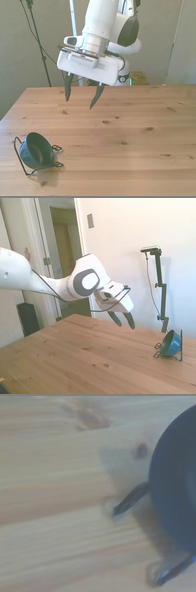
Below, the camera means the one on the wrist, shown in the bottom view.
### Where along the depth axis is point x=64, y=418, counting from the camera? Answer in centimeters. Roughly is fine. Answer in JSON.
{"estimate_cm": 40}

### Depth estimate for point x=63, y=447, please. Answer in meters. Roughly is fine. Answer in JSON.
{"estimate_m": 0.38}

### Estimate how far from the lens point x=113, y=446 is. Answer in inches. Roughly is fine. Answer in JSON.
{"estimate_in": 16}

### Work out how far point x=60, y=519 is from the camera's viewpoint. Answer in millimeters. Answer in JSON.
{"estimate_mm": 352}

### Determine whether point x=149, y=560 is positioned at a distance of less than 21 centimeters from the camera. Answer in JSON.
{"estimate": false}

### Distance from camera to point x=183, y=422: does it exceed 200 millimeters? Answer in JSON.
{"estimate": true}

